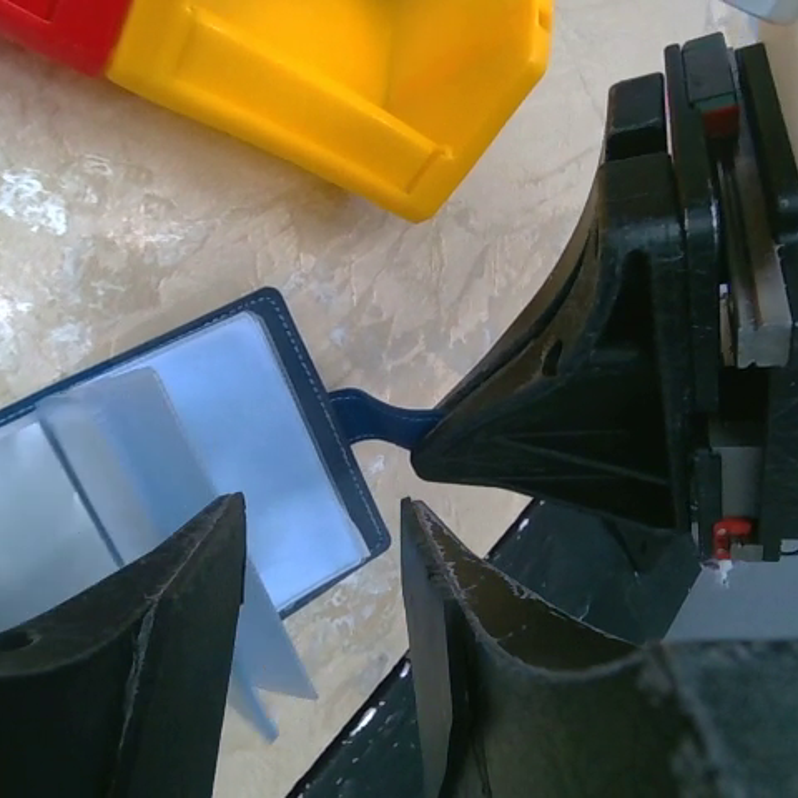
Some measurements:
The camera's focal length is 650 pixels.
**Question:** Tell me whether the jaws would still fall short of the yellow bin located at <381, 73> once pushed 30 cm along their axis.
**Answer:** no

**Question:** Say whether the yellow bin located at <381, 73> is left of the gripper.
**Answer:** no

